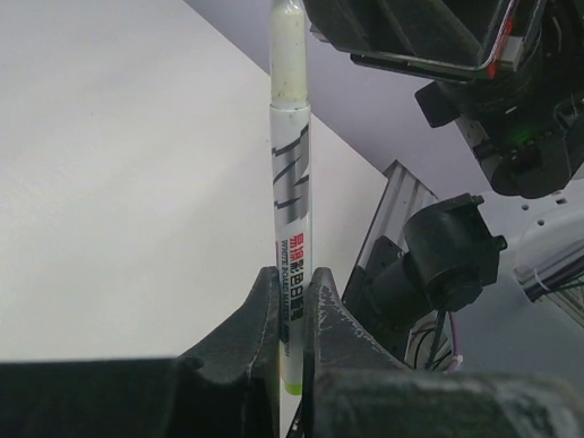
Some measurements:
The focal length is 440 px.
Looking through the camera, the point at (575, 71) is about 0.215m away.
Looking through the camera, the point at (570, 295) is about 0.790m away.
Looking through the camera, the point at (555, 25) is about 0.200m away.
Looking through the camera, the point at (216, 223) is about 0.421m away.
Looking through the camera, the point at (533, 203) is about 0.369m away.
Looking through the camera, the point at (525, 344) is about 0.611m away.
